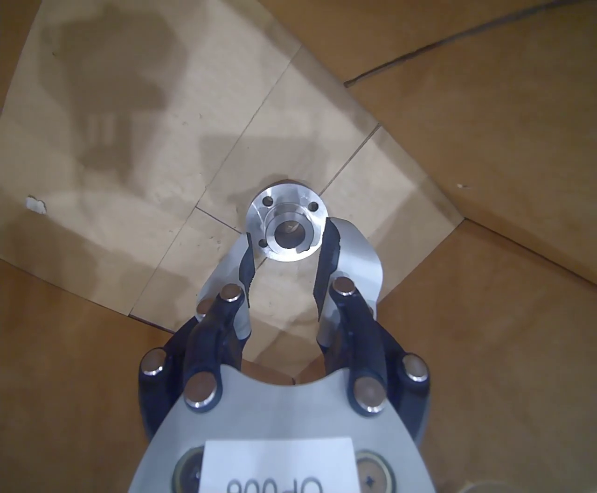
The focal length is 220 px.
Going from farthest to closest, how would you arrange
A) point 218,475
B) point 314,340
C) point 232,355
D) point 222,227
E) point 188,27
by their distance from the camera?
point 314,340 → point 222,227 → point 188,27 → point 232,355 → point 218,475

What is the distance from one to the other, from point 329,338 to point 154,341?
0.512ft

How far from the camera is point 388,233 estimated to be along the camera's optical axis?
0.555 feet

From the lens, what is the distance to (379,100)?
10.8 cm

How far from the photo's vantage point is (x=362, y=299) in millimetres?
84

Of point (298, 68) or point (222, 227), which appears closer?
point (298, 68)

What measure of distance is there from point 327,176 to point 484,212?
0.100 m

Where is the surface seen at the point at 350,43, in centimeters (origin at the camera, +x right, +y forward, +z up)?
(2.5, 8.4, 7.8)

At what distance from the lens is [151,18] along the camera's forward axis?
9.9 cm

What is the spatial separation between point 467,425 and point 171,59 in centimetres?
25.0

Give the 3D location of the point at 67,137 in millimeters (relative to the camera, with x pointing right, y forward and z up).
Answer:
(-122, 118, 57)

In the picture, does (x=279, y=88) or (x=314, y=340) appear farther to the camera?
(x=314, y=340)

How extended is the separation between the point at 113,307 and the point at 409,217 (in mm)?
236

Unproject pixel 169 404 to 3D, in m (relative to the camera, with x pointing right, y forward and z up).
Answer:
(-0.032, 0.060, -0.045)

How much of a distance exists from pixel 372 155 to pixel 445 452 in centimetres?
18.0

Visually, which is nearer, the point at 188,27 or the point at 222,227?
the point at 188,27

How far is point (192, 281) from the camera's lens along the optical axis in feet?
0.560

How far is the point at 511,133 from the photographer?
6.4cm

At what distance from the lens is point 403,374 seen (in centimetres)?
6.4

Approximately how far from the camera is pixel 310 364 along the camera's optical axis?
229mm

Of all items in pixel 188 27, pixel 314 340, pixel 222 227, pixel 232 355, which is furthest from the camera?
pixel 314 340

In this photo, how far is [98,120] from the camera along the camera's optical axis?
11.6 cm

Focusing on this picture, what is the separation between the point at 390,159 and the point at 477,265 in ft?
0.313
